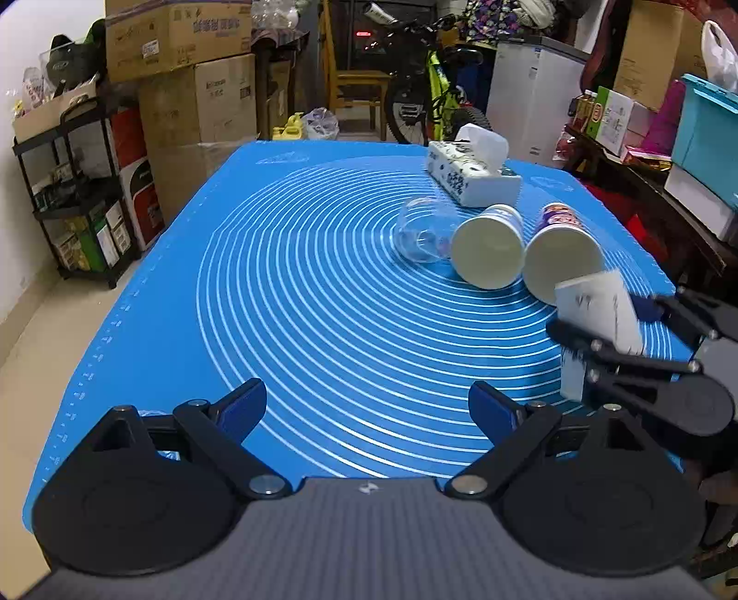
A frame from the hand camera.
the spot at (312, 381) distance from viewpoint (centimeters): 23
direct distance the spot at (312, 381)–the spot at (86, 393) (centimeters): 19
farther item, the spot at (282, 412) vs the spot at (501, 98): spot at (501, 98)
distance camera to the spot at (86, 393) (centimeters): 19
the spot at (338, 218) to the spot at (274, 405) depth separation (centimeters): 17
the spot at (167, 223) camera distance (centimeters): 107
